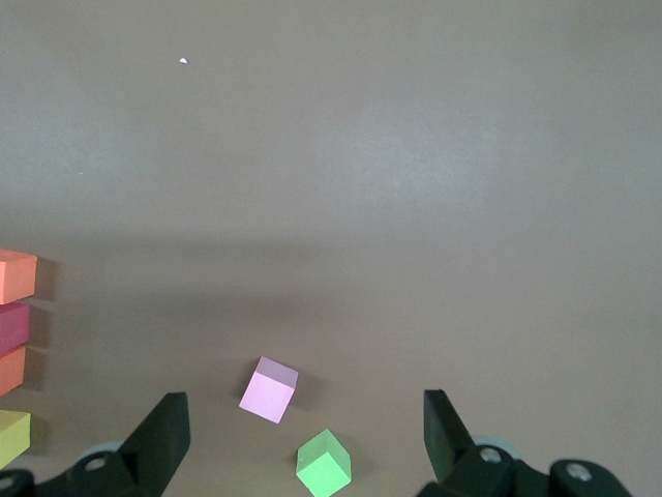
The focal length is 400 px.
Input: Suppose a tracker confused the two and placed the pink cube at [272, 385] at the pink block at [14, 315]'s location. In the image, is its error toward the right or left? Return JSON.
Output: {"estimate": "left"}
Input: If the pink block at [14, 315] is nudged a bit to the left in the camera view, does the horizontal gap between it and the pink cube at [272, 385] shrink? Return JSON.
Output: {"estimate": "no"}
